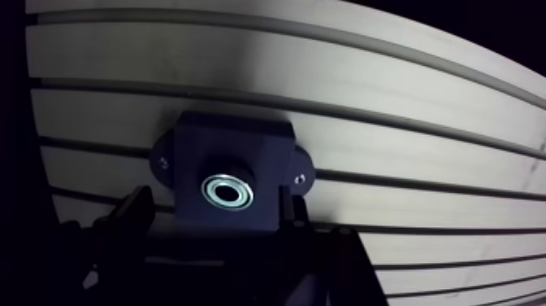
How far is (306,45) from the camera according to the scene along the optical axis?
18.6 cm

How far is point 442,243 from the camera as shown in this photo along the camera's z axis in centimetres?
27.7

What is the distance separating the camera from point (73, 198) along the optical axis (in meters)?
0.24

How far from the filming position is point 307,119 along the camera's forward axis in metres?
0.21

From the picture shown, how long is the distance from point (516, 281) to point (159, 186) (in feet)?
1.65

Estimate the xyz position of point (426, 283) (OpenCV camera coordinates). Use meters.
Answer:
(0.181, 0.141, 0.308)

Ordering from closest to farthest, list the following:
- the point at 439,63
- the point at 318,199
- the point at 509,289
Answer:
1. the point at 439,63
2. the point at 318,199
3. the point at 509,289

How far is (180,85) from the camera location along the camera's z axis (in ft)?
0.66

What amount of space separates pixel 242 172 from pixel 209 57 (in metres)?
0.08

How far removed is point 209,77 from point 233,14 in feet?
0.14

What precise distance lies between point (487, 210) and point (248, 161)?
24.9cm

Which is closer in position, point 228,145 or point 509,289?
point 228,145

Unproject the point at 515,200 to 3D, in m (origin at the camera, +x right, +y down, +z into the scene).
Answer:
(0.265, 0.042, 0.257)

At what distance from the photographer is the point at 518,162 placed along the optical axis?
0.23 metres

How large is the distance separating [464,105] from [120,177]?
0.28 metres

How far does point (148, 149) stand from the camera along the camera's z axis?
22.4 centimetres

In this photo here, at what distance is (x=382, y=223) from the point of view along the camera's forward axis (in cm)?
25.8

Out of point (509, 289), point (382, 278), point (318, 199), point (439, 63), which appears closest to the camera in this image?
point (439, 63)

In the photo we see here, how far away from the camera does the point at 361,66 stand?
0.19 m

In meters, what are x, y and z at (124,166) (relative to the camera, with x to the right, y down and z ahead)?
(-0.113, 0.004, 0.224)

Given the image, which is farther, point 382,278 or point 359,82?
point 382,278

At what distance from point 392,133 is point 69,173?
0.26 metres

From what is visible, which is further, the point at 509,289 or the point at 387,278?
the point at 509,289
